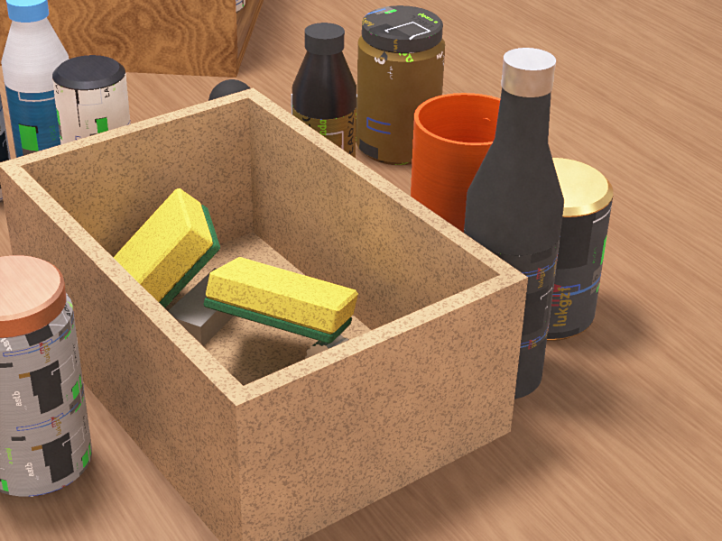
- estimated depth of pixel column 368, row 148 (cm): 108
- viewer distance to the bottle near column 522, row 199 (cm): 75
- the sponge near column 171, row 247 camera depth (cm): 84
